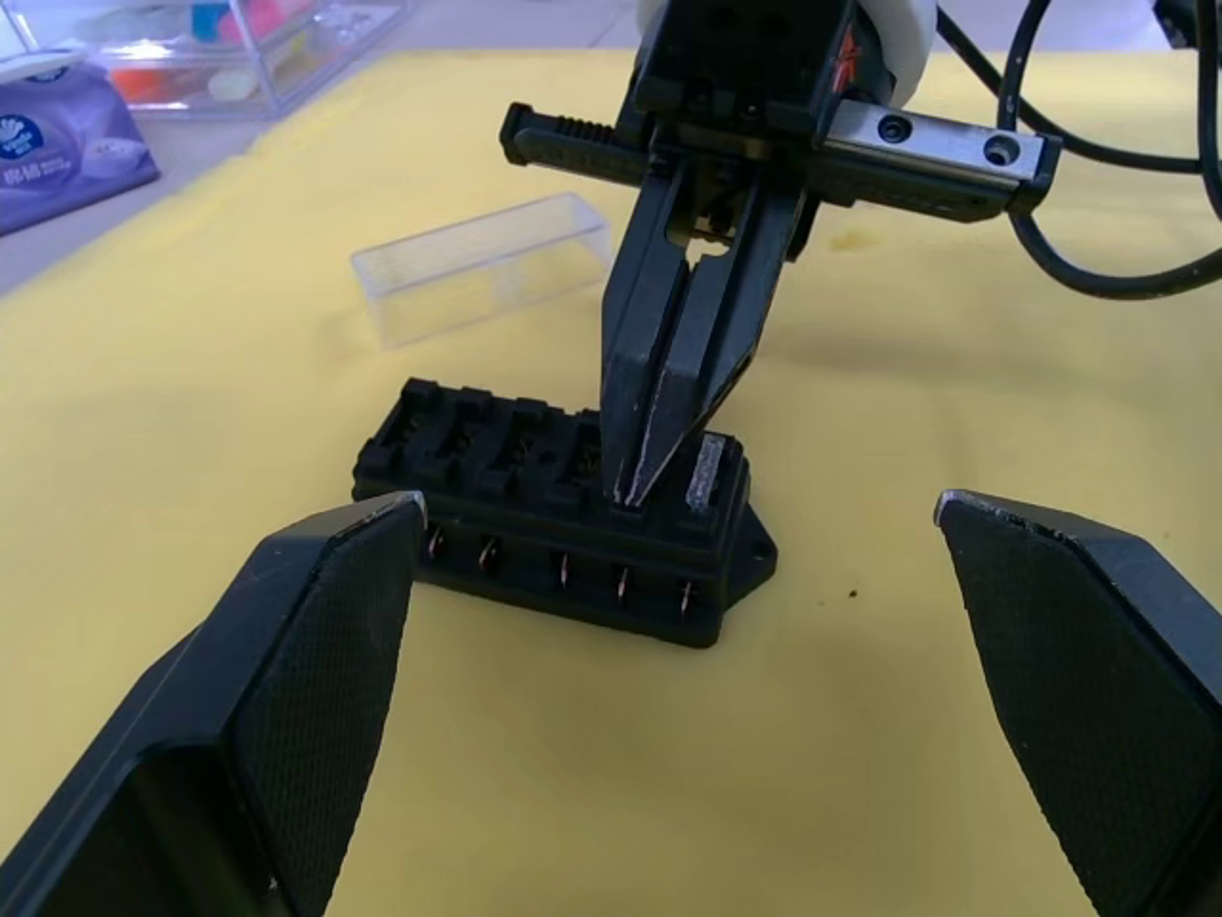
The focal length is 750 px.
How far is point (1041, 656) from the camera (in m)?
0.078
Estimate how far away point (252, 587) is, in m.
0.069
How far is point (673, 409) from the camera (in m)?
0.151
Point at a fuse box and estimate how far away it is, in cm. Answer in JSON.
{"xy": [564, 505], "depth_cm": 16.2}
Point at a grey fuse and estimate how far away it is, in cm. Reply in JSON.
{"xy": [707, 469], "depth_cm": 16.0}
